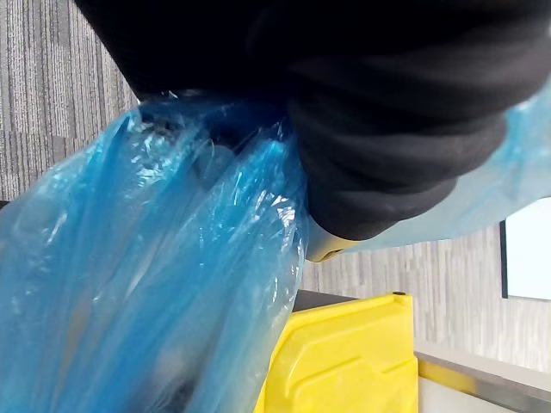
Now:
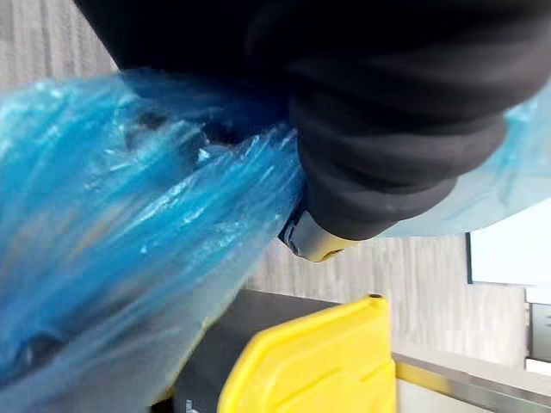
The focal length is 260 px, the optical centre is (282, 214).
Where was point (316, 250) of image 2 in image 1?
on the gripper
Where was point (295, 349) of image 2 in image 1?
[319, 332]
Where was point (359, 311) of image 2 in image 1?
[382, 306]
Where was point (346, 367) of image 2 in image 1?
[368, 357]
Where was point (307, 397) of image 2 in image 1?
[329, 378]
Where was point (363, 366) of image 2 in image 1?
[385, 359]
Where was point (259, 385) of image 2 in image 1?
[285, 361]
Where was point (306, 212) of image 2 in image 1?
on the gripper
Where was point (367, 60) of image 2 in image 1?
on the gripper
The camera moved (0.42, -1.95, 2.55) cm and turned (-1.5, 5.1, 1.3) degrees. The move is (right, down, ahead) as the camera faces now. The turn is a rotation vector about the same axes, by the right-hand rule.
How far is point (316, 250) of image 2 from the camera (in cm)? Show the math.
Same point in image 1: it moves with the camera, so can't triangulate
Depth by eye ≈ 8.8 cm
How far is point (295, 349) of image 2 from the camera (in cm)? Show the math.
Same point in image 1: (319, 332)
Lens distortion: small
With the camera's turn undone = (319, 332) rotated by (1.5, -5.1, -1.3) degrees = (298, 322)
Disparity in y = 322 - 349 = -27 px
Pixels from centre = 322 - 214 = 108 px
Depth = (focal length * move down - pixels from centre * move ahead) / disparity = (260 * (-1.95) - 108 * 2.55) / (-27) = (-507 - 275.4) / (-27) = -782.4 / (-27) = 29.0 cm
